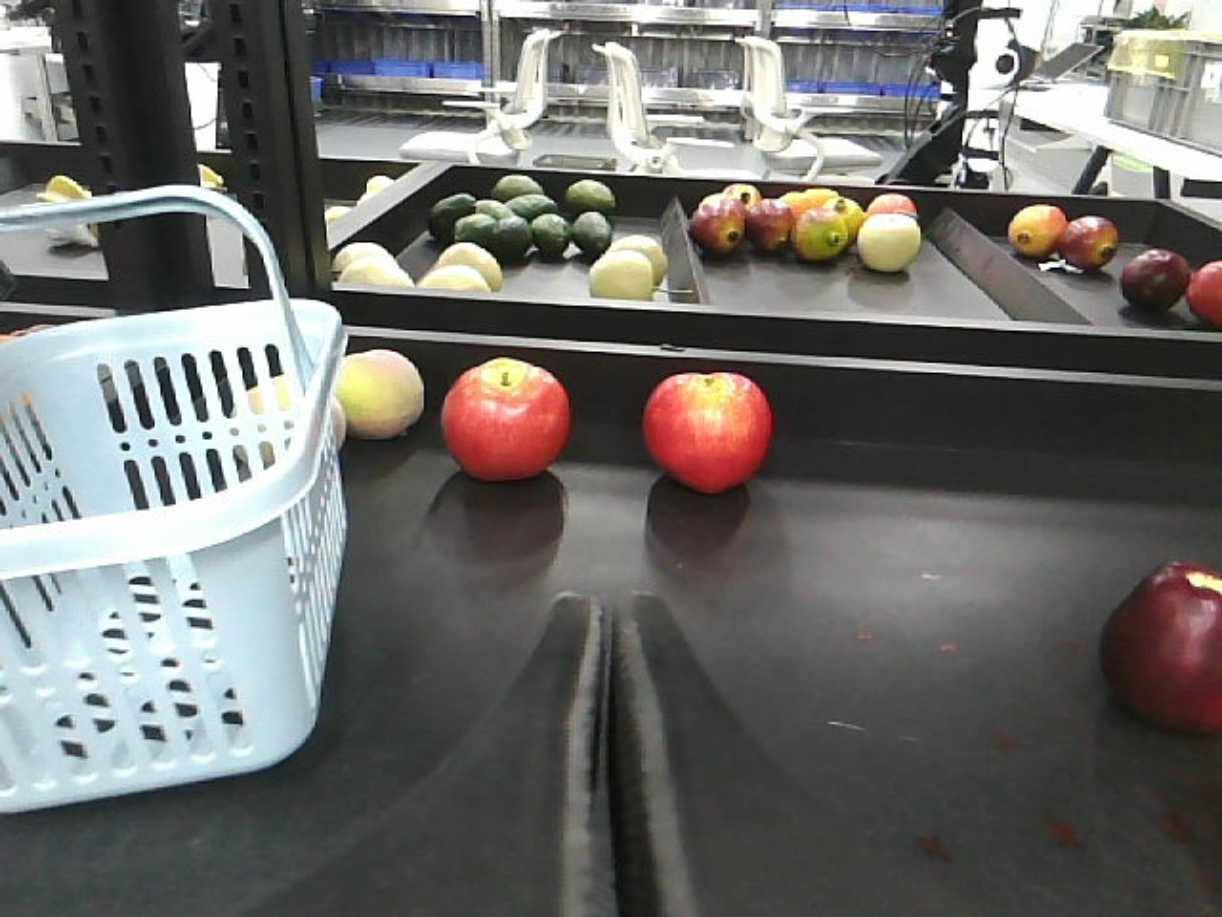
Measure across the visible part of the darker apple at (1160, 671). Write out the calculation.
Real size ≈ 8.3 cm
Opposite edges: (1160, 566), (1160, 728)
Size in the image = 728 - 566 = 162 px
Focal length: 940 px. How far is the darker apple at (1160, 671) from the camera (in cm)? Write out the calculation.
Distance = focal length * real size / size in the image = 940 * 8.3 / 162 = 48.2 cm
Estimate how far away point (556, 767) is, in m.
0.078
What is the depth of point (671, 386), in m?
0.720
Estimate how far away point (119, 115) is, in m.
0.809
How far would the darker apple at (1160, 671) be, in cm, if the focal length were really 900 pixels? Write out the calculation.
Distance = focal length * real size / size in the image = 900 * 8.3 / 162 = 46.1 cm
